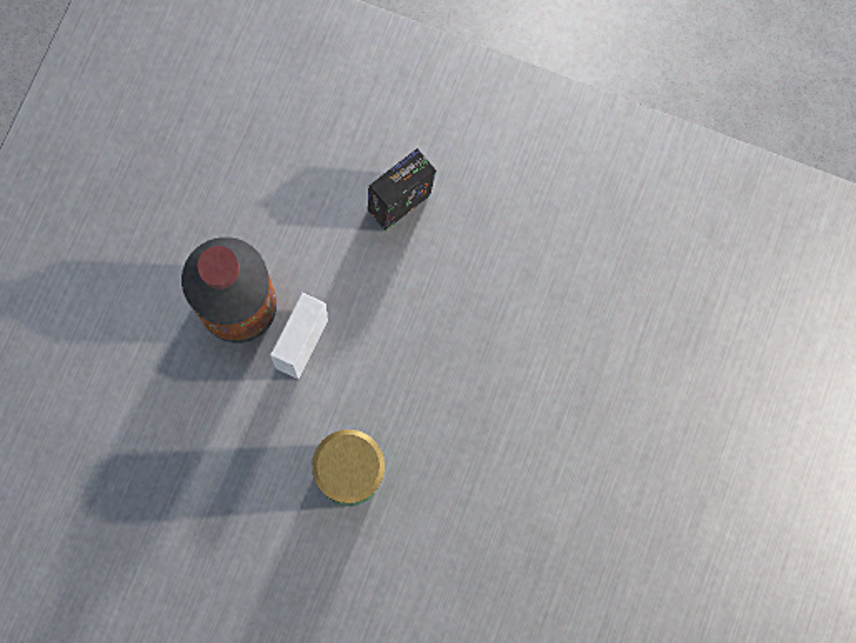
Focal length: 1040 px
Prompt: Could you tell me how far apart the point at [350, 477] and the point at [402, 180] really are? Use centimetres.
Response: 26 cm

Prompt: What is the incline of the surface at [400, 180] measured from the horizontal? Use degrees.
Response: 0°

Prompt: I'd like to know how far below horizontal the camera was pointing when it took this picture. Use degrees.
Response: 78°

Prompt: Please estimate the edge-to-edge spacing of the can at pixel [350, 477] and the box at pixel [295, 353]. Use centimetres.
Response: 7 cm

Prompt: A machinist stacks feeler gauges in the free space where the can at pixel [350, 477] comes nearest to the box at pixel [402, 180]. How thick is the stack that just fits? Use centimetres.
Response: 19 cm

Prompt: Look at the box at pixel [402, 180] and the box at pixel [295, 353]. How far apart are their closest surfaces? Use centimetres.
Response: 10 cm

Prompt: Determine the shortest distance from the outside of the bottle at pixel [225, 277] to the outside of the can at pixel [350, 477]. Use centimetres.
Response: 12 cm

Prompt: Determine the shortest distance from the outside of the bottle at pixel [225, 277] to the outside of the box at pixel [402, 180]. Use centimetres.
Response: 11 cm

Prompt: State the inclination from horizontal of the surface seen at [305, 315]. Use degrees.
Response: 1°

